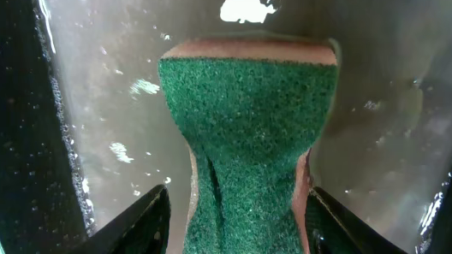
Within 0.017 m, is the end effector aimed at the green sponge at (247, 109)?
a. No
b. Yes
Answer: a
